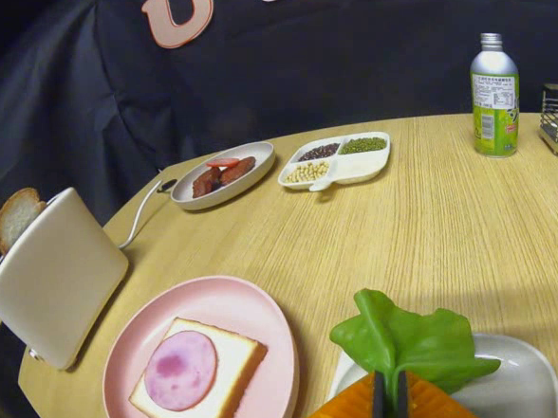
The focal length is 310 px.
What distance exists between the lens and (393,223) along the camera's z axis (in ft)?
0.963

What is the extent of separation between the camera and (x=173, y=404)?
18.2 centimetres

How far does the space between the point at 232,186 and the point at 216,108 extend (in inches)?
20.74

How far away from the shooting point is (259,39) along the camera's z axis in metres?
0.669

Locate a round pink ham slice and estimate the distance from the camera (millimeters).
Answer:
[180,370], 205 millimeters

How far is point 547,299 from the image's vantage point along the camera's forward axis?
0.149 meters

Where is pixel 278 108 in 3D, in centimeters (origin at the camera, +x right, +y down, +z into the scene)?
(-1.9, -29.6, 77.9)

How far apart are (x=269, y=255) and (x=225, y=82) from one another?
2.227ft

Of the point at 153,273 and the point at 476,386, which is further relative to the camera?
the point at 153,273

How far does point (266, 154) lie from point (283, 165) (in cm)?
6.4

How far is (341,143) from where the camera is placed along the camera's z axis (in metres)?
0.498

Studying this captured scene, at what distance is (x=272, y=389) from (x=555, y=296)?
22.0 cm

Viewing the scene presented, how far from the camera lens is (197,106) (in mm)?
913

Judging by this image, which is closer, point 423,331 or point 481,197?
point 423,331

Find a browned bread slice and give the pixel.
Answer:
(17, 213)

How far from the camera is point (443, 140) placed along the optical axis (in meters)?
0.410

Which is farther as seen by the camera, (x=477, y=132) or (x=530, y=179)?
(x=477, y=132)

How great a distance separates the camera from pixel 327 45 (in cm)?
60.9

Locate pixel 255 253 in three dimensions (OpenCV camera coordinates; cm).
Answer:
(-2.7, 5.5, 34.2)

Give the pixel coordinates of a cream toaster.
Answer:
[56, 275]
